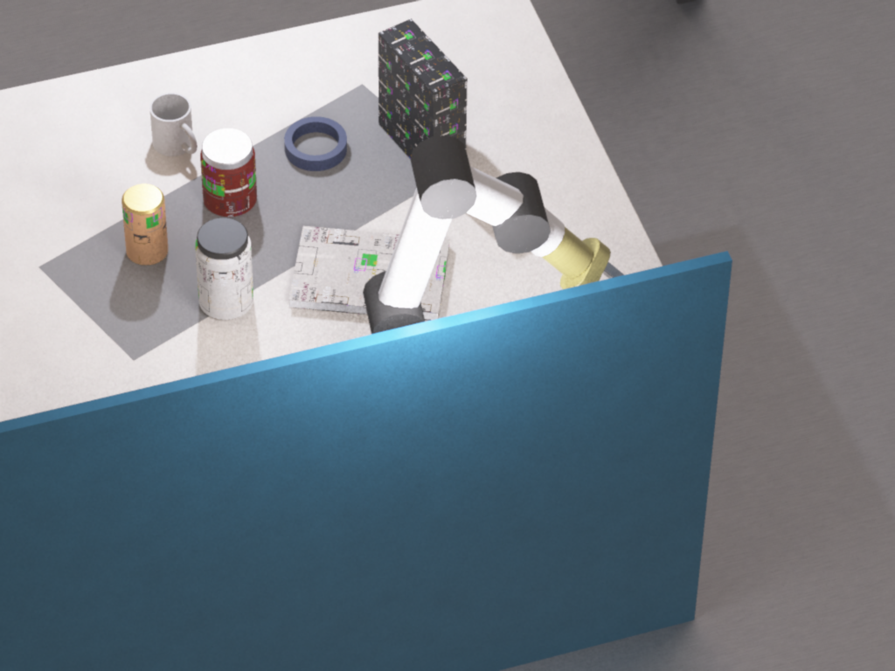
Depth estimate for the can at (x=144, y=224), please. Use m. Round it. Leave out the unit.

5.2

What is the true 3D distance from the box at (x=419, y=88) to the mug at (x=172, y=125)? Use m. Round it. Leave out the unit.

0.4

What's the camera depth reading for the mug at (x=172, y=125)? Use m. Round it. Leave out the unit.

5.3

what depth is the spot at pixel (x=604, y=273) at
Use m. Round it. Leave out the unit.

5.0

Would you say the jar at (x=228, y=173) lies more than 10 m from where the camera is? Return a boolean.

false

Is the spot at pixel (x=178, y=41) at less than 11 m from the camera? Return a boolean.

true

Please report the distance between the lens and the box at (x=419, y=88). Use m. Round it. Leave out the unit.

5.2

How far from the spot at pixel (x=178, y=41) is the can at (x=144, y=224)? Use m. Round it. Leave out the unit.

1.4

